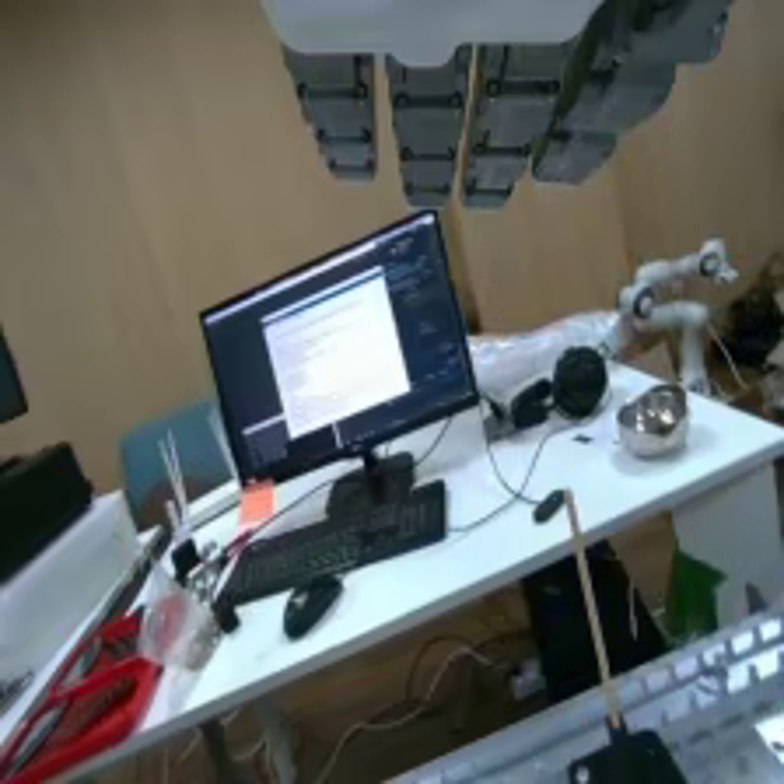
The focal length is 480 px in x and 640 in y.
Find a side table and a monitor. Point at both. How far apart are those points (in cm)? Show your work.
Side table: pixel (509, 526), depth ≈ 77.0 cm
Monitor: pixel (344, 358), depth ≈ 103.3 cm
Offset in the image plane ≈ 36.4 cm
Depth offset = 103.3 - 77.0 = 26.3 cm
Total distance = √(offset in the image plane² + depth offset²) = √(36.4² + 26.3²) = 44.9 cm
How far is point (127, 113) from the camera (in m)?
2.520
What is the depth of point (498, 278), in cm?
259.9
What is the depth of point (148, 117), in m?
2.522
